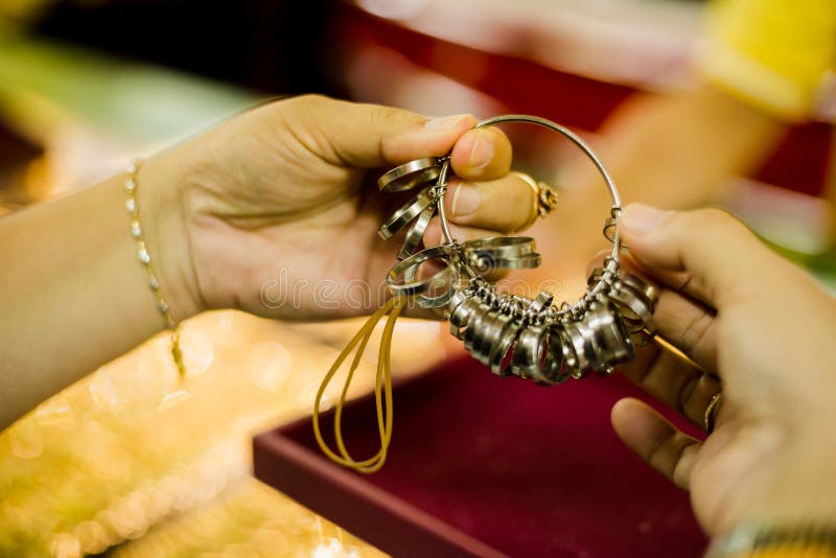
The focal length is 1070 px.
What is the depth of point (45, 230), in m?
0.392
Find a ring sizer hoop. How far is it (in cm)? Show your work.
Position in the image: (490, 305)
Endpoints: (340, 355), (653, 286)
Size in the image = sqrt((653 - 340)**2 + (355 - 286)**2) = 321 px
Physical size ~ 9.7 cm
Depth = focal length * physical size / size in the image = 1070 * 9.7 / 321 = 32.3 cm
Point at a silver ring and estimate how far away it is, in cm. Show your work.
Position in the image: (410, 176)
Endpoints: (377, 186), (437, 165)
Size in the image = sqrt((437 - 377)**2 + (186 - 165)**2) = 64 px
Physical size ~ 2.0 cm
Depth = focal length * physical size / size in the image = 1070 * 2.0 / 64 = 33.4 cm
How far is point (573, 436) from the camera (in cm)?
39.9
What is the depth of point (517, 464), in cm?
38.1
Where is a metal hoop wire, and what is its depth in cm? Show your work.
Position in the image: (553, 129)
Endpoints: (440, 170), (613, 183)
Size in the image = sqrt((613 - 440)**2 + (183 - 170)**2) = 173 px
Physical size ~ 5.5 cm
Depth = focal length * physical size / size in the image = 1070 * 5.5 / 173 = 34.0 cm
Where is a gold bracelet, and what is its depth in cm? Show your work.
Position in the image: (147, 265)
Endpoints: (129, 167), (183, 376)
Size in the image = sqrt((183 - 129)**2 + (376 - 167)**2) = 216 px
Physical size ~ 8.0 cm
Depth = focal length * physical size / size in the image = 1070 * 8.0 / 216 = 39.6 cm
